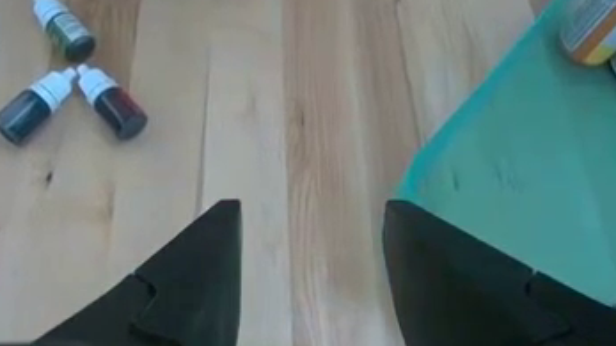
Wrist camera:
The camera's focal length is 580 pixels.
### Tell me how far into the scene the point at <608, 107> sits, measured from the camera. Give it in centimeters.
37.4 centimeters.

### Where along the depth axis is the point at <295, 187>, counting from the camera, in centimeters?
30.7 centimeters.

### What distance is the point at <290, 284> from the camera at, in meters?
0.283 meters.

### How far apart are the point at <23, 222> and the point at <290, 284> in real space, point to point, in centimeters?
13.1 centimeters.

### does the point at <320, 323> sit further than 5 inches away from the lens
Yep.

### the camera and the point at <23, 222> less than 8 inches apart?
Nope.

